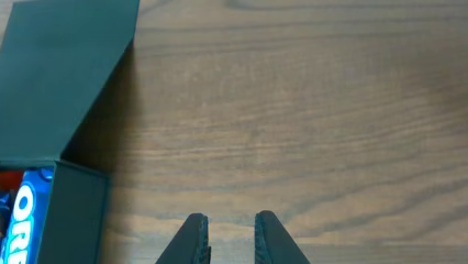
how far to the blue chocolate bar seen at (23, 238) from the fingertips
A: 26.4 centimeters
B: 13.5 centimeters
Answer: A
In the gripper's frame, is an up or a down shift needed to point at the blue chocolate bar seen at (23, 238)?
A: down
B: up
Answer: A
